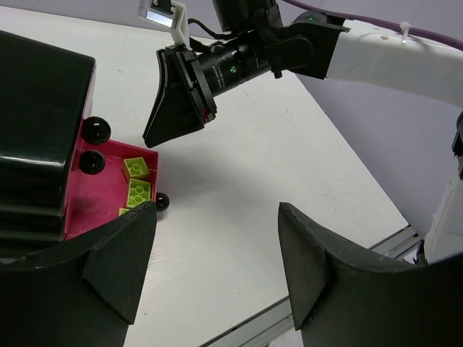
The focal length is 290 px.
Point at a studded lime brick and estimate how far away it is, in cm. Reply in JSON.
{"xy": [139, 194], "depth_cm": 41.8}
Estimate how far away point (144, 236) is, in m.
0.129
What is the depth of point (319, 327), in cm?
8.1
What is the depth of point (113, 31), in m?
0.656
